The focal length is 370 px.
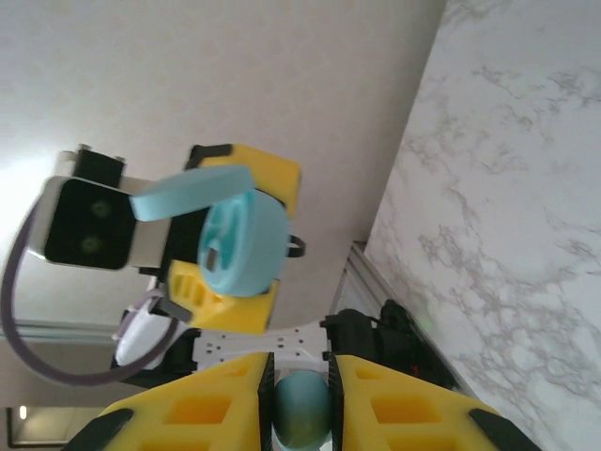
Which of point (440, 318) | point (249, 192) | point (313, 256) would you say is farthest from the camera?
point (313, 256)

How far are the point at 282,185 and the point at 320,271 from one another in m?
0.699

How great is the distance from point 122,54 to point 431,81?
523 millimetres

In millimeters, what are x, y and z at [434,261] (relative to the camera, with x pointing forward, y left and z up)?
(561, -202, -56)

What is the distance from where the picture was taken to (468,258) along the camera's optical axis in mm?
495

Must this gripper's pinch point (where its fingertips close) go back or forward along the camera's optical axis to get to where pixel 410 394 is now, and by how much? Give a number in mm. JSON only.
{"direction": "back", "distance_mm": 24}

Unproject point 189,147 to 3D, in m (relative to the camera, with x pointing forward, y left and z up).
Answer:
(0.676, 0.208, 0.143)

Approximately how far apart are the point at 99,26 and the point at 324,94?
39.0 centimetres

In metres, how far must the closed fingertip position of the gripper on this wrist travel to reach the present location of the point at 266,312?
0.072

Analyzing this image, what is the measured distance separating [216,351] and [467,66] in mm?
563

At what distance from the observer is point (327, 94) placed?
2.302 ft

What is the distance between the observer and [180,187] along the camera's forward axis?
113 millimetres

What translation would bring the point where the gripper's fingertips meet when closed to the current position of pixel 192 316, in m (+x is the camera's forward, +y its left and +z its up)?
(0.077, 0.052, -0.007)

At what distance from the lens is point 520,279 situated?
0.410 metres

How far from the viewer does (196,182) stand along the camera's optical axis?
0.114 m

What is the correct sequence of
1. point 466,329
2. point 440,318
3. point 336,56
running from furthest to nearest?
1. point 336,56
2. point 440,318
3. point 466,329

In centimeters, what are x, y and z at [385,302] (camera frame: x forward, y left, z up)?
(66.1, -15.0, -13.8)

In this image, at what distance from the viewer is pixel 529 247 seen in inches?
16.01

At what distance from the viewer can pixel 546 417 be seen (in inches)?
14.21

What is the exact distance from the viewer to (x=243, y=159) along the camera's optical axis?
0.169m

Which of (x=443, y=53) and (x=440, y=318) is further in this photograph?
(x=443, y=53)

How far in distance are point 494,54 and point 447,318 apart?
370mm

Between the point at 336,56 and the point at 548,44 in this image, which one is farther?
the point at 336,56

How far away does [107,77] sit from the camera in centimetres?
60.2

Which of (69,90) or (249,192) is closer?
(249,192)

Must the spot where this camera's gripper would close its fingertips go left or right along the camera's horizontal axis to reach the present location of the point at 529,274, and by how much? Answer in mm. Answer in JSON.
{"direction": "right", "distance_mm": 250}

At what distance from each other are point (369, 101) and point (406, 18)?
0.533ft
